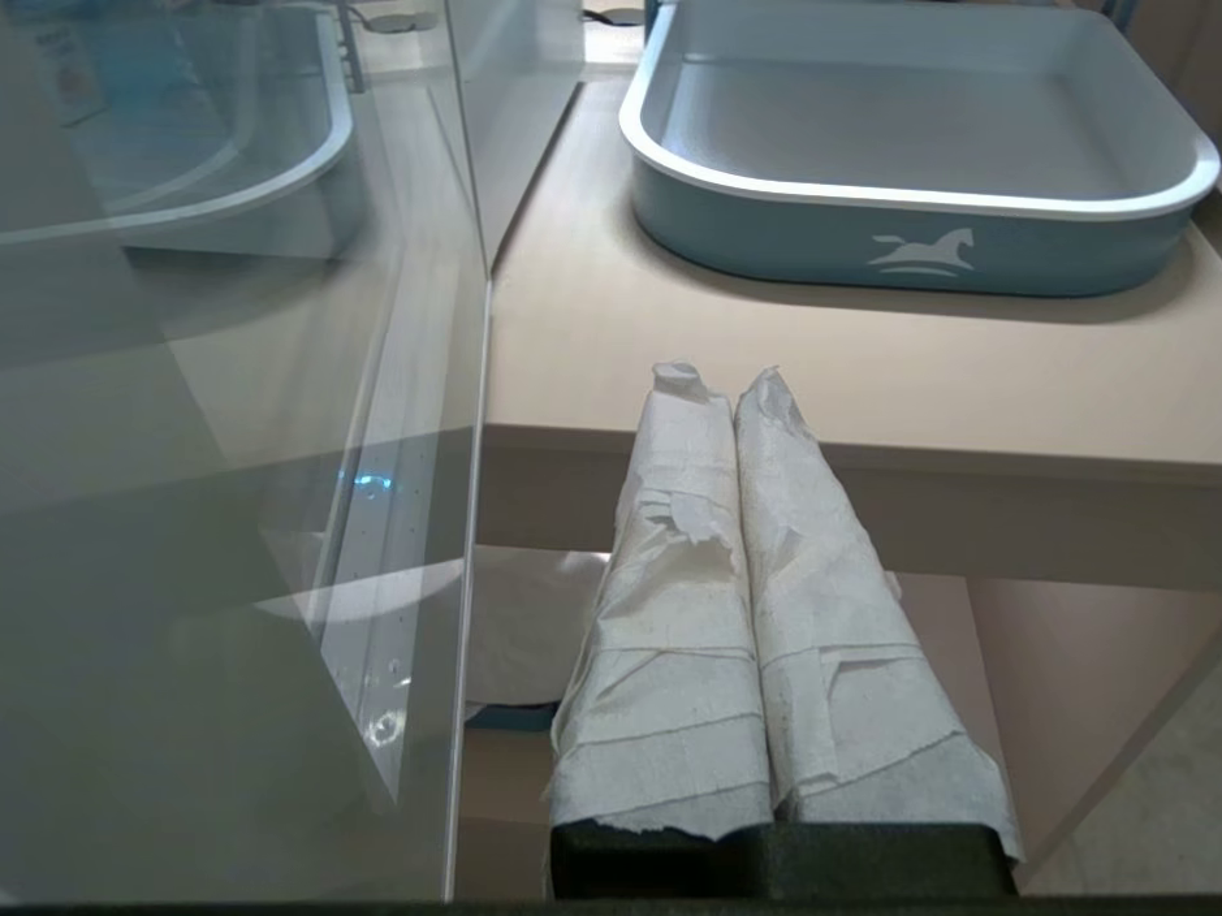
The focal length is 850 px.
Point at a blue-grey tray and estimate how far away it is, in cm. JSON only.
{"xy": [914, 130], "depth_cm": 62.8}
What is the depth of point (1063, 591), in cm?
71.3
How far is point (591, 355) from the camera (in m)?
0.439
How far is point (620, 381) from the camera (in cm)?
42.4
